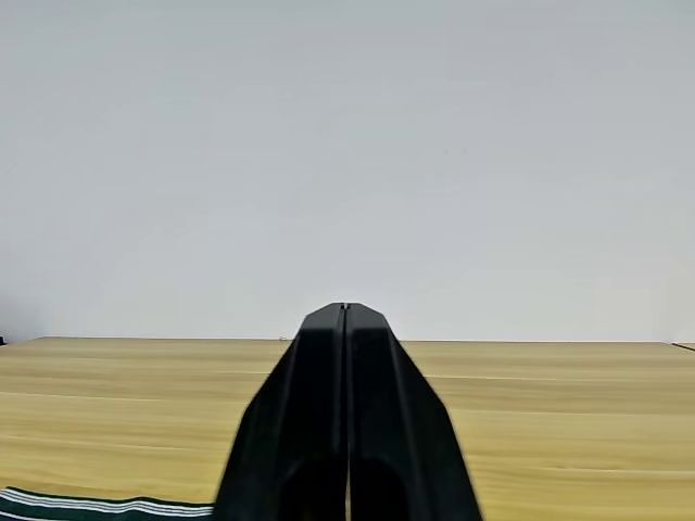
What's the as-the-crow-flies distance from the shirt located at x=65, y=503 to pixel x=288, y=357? 335 millimeters
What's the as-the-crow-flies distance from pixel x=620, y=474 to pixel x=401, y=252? 446 millimeters
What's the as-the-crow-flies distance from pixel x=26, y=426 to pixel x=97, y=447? 126 millimeters
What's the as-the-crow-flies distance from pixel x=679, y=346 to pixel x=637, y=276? 146 millimeters
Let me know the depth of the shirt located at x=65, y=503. 263 millimeters
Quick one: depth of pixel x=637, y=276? 581 millimeters
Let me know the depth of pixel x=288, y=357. 69 millimeters
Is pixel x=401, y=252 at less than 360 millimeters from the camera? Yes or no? no
